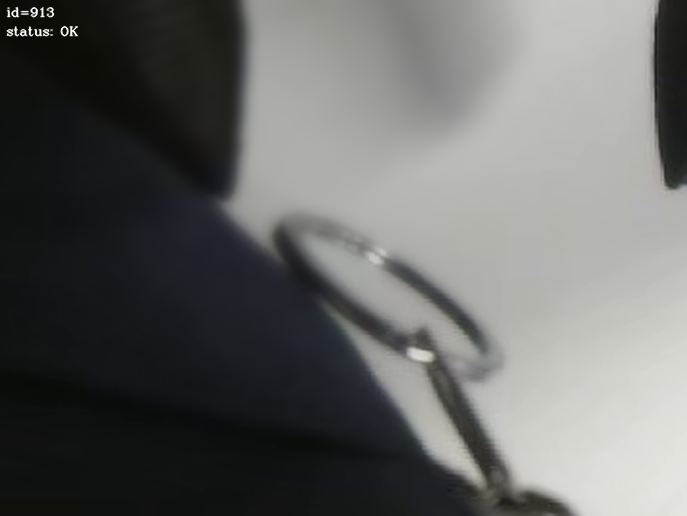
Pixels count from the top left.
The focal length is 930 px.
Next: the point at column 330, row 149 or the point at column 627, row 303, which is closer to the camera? The point at column 330, row 149 is the nearer one.
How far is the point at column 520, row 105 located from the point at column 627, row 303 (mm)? Roughly 51 mm in a straight line.
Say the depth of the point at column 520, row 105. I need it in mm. 168 mm or so.
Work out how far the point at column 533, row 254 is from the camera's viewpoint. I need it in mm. About 181 mm from the camera.
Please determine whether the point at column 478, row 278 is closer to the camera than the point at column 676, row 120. No.
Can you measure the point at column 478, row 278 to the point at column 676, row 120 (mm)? The distance is about 79 mm.
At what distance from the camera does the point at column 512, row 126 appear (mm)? About 170 mm.
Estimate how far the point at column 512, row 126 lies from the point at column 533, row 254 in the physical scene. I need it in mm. approx 27 mm
